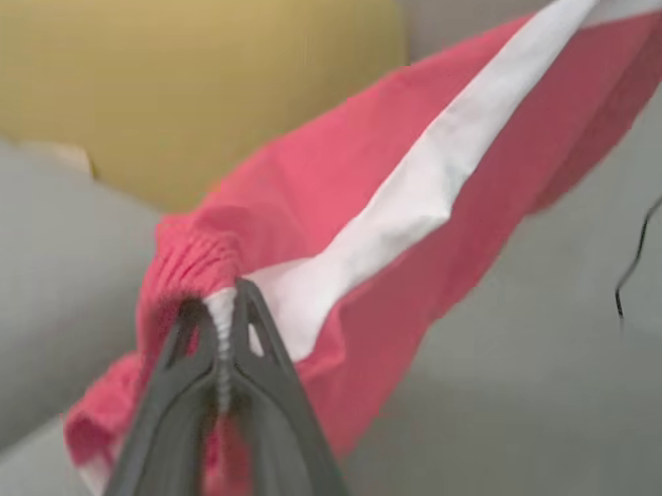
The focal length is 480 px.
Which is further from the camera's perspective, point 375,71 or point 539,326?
point 375,71

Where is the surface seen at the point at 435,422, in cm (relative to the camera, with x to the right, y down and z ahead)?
(6.7, 11.5, 33.6)

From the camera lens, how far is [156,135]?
2.247 ft

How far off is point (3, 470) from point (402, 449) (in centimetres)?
23.3

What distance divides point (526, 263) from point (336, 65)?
586 mm

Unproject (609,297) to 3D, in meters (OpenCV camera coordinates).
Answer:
(0.485, 0.088, 0.969)

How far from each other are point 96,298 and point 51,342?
67 millimetres

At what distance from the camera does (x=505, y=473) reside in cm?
31.1

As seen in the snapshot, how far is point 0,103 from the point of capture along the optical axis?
874mm

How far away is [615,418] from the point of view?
0.392 meters

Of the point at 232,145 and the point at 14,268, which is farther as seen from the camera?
the point at 232,145

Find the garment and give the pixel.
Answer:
[378,174]

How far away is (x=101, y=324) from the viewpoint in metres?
0.461

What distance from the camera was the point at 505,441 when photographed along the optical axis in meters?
0.338

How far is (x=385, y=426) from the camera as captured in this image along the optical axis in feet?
1.049

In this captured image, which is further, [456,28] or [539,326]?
[456,28]

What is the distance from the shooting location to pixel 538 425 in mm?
359

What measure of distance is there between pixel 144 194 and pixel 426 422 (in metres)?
0.570
